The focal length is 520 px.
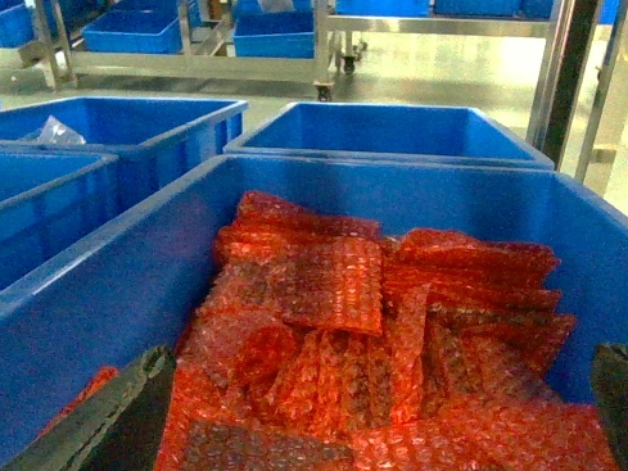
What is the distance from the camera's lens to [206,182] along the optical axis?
46.5 cm

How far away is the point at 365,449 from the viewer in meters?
0.257

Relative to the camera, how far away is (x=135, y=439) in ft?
0.277

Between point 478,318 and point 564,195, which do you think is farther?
point 564,195

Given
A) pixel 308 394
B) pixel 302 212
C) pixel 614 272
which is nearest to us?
pixel 308 394

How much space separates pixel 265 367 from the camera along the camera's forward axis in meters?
0.326

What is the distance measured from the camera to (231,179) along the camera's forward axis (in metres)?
0.529

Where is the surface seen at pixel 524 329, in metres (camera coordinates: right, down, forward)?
(0.170, 0.076, 0.409)

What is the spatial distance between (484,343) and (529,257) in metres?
0.092

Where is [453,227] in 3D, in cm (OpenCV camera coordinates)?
(14.8, -0.8, 54.3)

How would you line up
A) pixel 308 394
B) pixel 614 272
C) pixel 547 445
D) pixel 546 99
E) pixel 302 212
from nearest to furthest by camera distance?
pixel 547 445, pixel 308 394, pixel 614 272, pixel 302 212, pixel 546 99

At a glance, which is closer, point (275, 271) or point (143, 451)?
point (143, 451)

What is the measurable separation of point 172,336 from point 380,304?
160 mm

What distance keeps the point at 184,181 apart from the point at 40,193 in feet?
0.369

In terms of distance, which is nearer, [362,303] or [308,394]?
[308,394]

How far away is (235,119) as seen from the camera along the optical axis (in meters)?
0.940

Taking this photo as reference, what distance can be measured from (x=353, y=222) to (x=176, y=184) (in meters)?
0.173

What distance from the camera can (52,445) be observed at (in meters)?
0.072

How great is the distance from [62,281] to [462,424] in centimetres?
21.8

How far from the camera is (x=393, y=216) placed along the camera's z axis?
545mm

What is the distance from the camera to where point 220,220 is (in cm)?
49.5

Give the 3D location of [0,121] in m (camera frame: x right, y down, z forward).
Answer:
(-0.490, -0.179, 0.830)

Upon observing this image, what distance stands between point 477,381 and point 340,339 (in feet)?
0.321
